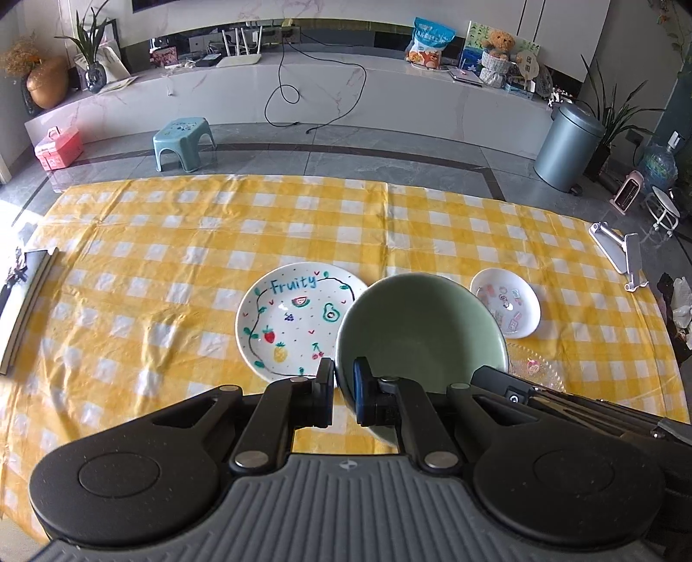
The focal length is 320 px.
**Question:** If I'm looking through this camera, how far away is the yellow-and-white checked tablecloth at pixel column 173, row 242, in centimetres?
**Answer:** 38.7 cm

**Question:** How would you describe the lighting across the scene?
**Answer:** The scene is lit fairly brightly, with stronger light falling on the left side.

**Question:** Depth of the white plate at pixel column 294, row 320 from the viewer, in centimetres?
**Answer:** 32.8 cm

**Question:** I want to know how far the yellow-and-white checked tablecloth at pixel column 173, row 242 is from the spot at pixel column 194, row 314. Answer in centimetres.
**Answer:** 12.6 cm

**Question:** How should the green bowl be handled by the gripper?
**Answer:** Grip its rim gently but securely.

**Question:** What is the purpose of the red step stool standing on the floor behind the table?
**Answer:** The small stool on the floor is blue rather than red, and it would typically serve as a low seat or step.

